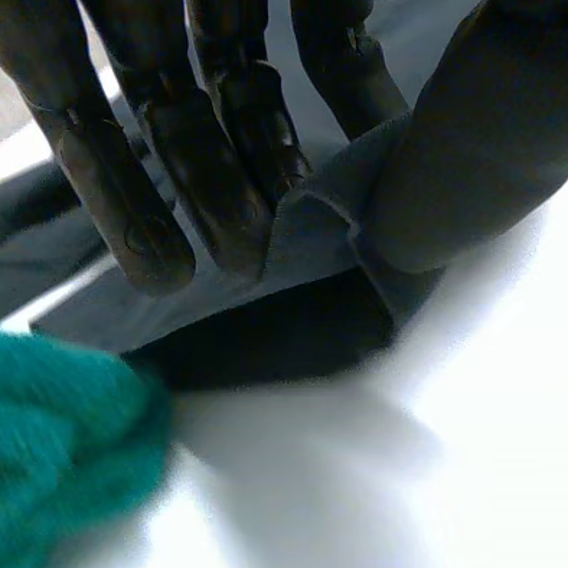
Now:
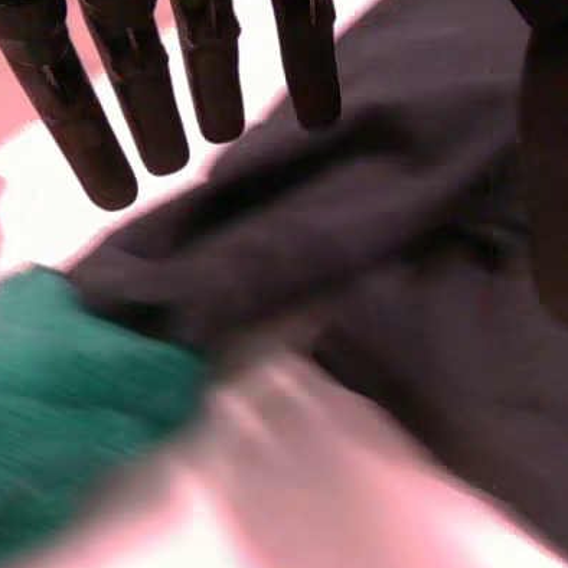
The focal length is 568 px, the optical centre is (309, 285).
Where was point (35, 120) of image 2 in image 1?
out of view
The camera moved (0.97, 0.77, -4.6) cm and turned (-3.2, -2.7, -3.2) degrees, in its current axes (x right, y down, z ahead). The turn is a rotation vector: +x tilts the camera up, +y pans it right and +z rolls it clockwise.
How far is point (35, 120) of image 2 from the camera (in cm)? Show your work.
Same point in image 1: out of view, so can't triangulate
Depth by eye ≈ 69.7 cm
